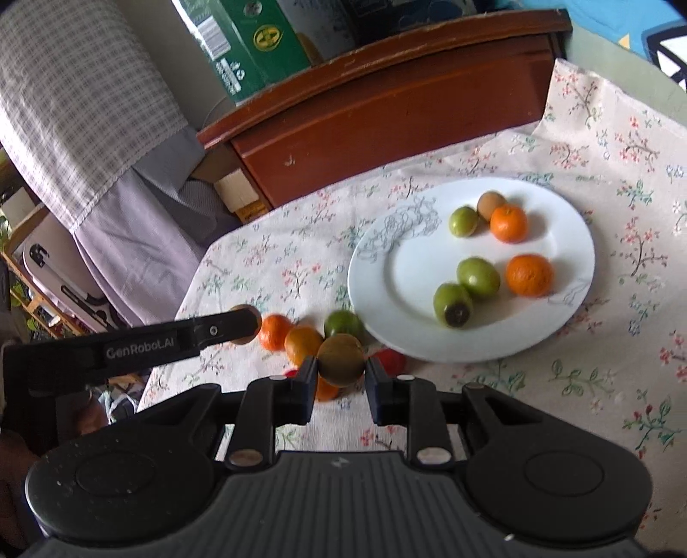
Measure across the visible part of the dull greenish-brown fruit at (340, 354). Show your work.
Physical size ≈ 2.5 cm
Endpoints: (337, 333), (346, 388)
Size in the image = √((346 − 337)² + (388 − 333)²) = 56 px
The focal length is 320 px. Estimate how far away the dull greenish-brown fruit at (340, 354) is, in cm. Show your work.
Distance = focal length × physical size / size in the image = 320 × 2.5 / 56 = 14.3 cm
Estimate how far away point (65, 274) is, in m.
0.590
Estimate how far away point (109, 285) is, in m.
0.603
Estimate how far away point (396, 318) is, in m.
0.229
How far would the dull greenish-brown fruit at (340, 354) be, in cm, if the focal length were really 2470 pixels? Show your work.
Distance = focal length × physical size / size in the image = 2470 × 2.5 / 56 = 110.3 cm
